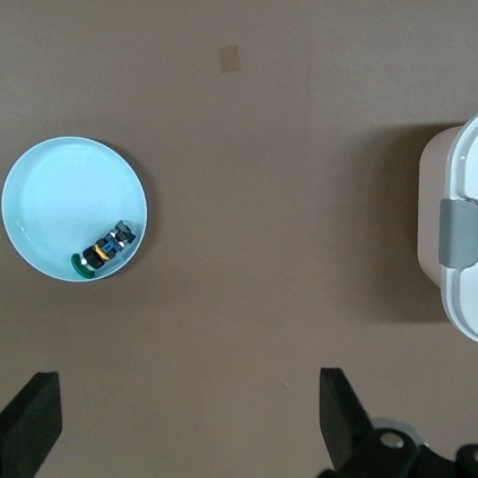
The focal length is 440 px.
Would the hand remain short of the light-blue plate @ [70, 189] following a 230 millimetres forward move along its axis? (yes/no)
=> yes
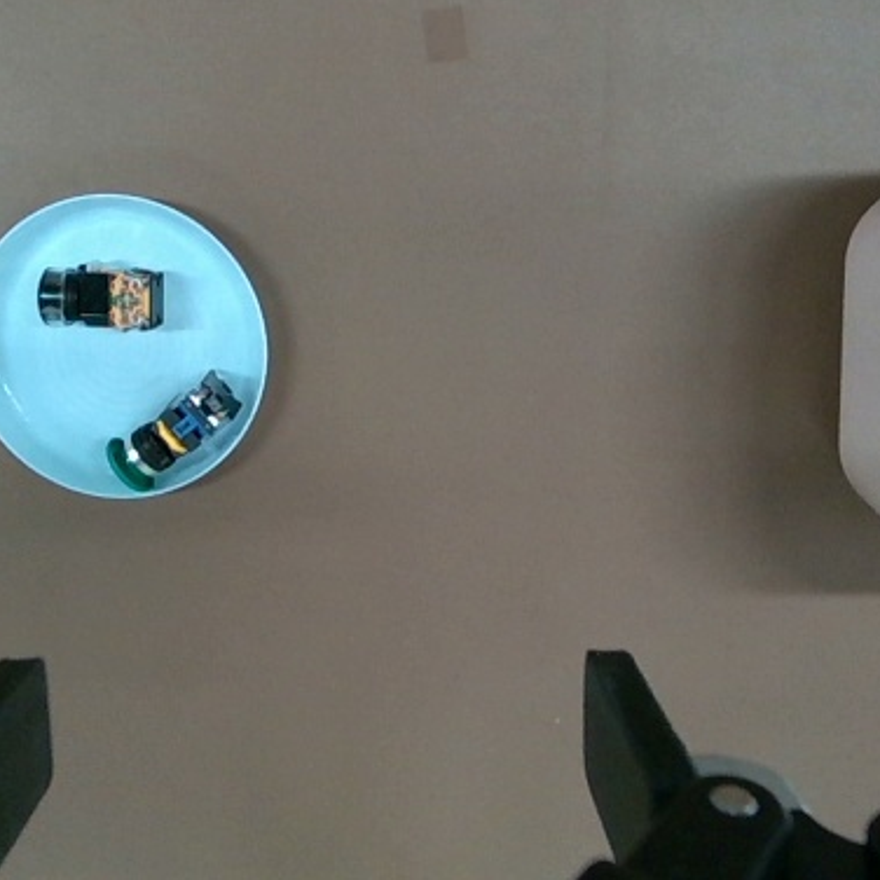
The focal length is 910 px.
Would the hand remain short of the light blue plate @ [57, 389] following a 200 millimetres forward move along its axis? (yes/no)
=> yes
